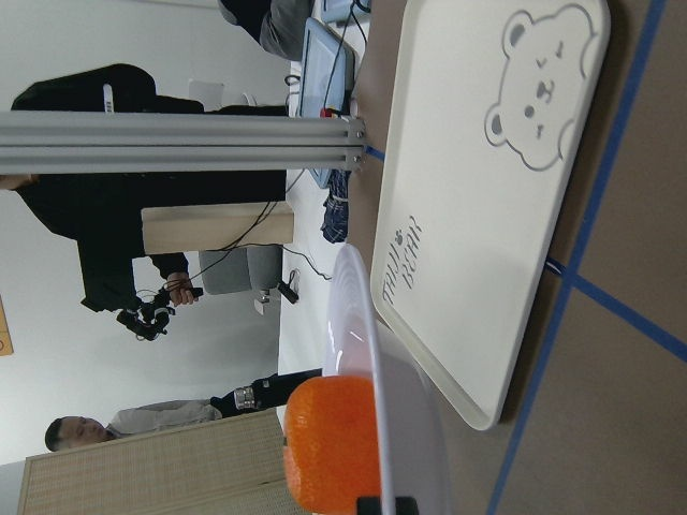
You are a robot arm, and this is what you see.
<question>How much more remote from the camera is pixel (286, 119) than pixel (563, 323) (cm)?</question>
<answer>26.1 centimeters more distance.</answer>
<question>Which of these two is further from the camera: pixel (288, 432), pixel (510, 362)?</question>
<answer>Pixel (510, 362) is more distant.</answer>
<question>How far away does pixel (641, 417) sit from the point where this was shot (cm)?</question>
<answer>32.6 centimeters, roughly.</answer>
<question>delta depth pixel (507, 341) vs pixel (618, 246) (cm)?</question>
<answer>Approximately 10.8 centimeters.</answer>
